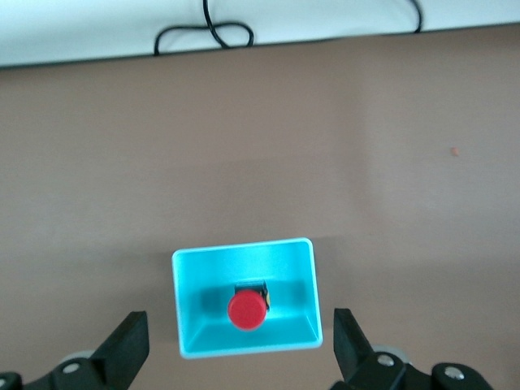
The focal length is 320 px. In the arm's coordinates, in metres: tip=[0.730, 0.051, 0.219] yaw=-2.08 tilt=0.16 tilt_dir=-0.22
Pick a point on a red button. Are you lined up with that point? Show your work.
Red button: pixel (246, 308)
Spot straight below the gripper: (263, 260)
Offset right in the picture ≈ -0.013 m
Offset up in the picture ≈ -0.036 m
Picture right, in the arm's axes = (cos(yaw), sin(yaw)) = (cos(-2.08), sin(-2.08)) = (-0.487, -0.873)
Picture up, in the arm's axes = (-sin(yaw), cos(yaw)) = (0.873, -0.487)
Move = offset right × picture right + offset up × picture up = -0.013 × (-0.487, -0.873) + (-0.036) × (0.873, -0.487) = (-0.025, 0.029) m
Goal = tip + move = (0.730, 0.051) + (-0.025, 0.029) = (0.705, 0.080) m
Distance to move = √((-0.025)² + 0.029²) = 0.038 m
Lined up (within 0.02 m)? 0.038 ≥ 0.02, so no
